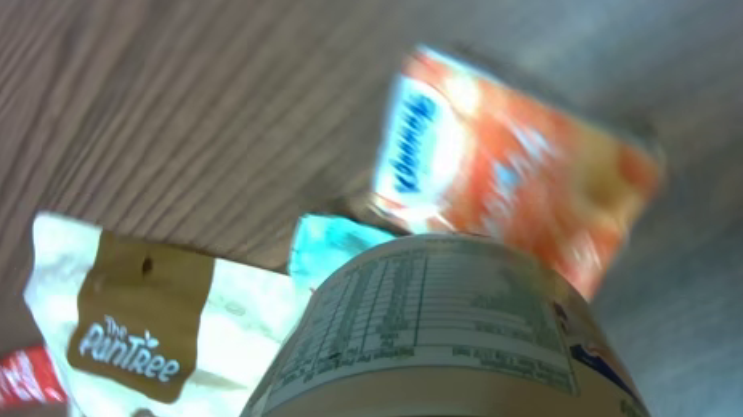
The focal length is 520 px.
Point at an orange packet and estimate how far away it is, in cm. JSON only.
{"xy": [501, 169], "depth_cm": 14.8}
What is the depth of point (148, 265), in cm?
23.2
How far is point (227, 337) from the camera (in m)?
0.22
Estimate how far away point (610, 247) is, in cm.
14.8
